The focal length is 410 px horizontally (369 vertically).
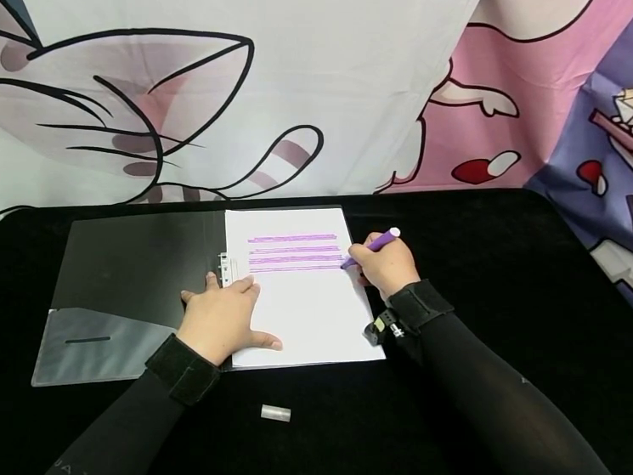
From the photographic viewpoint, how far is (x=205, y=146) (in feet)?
1.986

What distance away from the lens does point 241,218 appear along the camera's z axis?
0.703 m

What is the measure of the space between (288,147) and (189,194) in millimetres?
209

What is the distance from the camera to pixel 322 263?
674 millimetres

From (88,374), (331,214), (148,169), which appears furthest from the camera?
(331,214)

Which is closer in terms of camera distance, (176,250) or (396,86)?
(396,86)

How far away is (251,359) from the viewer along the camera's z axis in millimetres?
549

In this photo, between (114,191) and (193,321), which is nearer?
(193,321)

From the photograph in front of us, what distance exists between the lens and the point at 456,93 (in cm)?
61.1

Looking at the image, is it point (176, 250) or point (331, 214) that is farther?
point (331, 214)

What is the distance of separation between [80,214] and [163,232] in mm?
166

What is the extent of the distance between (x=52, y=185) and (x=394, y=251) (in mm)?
566

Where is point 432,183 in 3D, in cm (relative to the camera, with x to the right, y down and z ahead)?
(21.1, -11.2, 80.1)

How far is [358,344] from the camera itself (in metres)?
0.588

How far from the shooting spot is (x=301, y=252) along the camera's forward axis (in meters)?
0.685

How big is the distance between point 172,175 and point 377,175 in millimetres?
363

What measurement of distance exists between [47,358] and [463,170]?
747mm

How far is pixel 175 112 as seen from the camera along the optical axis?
53.3cm

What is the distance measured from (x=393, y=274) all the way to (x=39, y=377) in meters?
0.491

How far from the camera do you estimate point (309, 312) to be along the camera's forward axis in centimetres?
60.7

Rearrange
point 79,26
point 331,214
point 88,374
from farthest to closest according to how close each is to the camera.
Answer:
point 331,214 > point 88,374 > point 79,26

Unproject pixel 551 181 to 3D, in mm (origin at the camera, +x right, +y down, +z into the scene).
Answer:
(416, -113, 814)

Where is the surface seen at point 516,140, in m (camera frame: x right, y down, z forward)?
(0.332, -0.182, 0.747)
